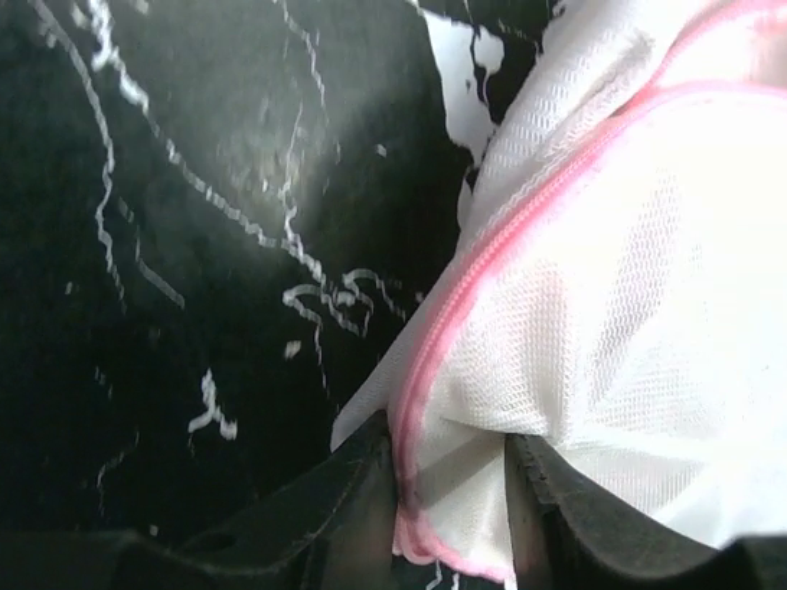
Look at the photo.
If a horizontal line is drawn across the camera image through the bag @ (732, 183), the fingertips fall below it.
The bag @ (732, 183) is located 3.3 inches from the end effector's fingertips.
